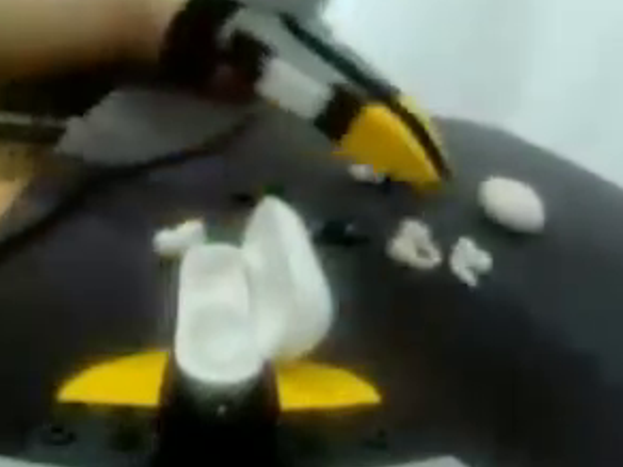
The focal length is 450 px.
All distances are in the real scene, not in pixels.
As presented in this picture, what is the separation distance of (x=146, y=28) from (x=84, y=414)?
25.5 centimetres

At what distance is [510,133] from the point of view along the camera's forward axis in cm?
82.9

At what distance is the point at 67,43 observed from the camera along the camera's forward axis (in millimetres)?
253

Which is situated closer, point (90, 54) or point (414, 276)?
point (414, 276)

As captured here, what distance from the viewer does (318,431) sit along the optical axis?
0.080 m

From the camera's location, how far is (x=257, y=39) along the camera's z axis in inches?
8.57

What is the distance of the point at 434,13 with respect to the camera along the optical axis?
1.071 meters

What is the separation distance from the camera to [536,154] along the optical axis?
0.660m

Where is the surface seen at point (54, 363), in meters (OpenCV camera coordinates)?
(-0.074, 0.043, 0.118)

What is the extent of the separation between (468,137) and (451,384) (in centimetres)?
58.7

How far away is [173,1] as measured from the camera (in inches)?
9.67

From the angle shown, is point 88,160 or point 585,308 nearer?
point 585,308

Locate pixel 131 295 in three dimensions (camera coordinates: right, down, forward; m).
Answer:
(-0.066, 0.025, 0.161)

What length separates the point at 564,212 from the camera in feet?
1.260

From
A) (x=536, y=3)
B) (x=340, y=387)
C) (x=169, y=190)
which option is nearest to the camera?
(x=340, y=387)

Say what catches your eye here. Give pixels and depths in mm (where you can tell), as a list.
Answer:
- open white charging case (293, 286)
- closed white oval case (513, 201): 303 mm

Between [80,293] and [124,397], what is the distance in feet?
0.278

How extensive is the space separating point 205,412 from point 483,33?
3.340ft
